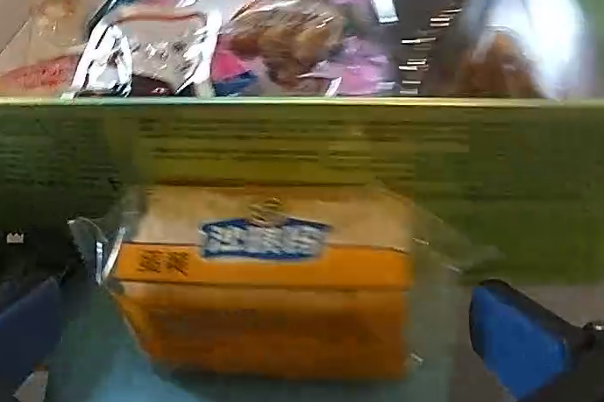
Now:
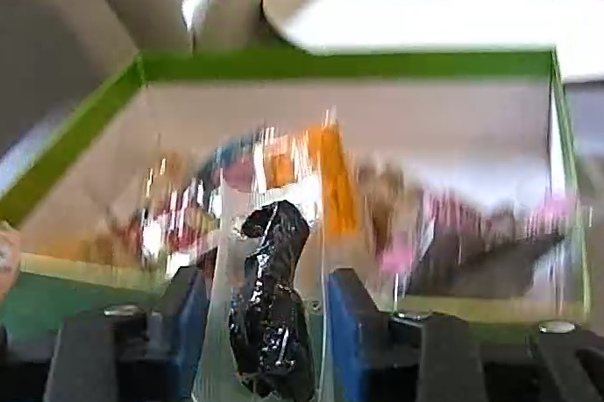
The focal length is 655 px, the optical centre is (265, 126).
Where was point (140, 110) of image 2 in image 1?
out of view
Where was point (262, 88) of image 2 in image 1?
out of view
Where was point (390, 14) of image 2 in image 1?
out of view
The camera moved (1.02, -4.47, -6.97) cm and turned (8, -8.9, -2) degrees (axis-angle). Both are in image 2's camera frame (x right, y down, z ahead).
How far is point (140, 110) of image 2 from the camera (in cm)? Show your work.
Match in image 1: out of view, so can't triangulate
Depth by eye ≈ 44.5 cm
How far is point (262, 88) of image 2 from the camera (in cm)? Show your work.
Match in image 1: out of view, so can't triangulate
Depth by eye ≈ 42.5 cm
